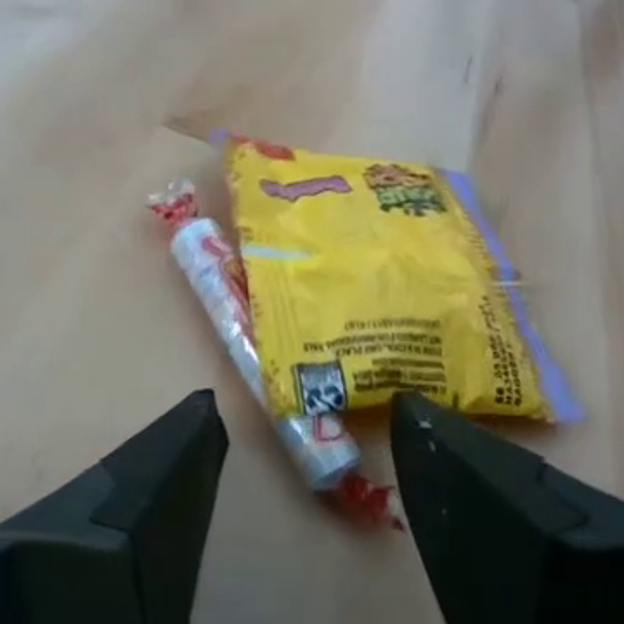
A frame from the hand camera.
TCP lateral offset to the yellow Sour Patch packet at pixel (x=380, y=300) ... Right 0.5 in
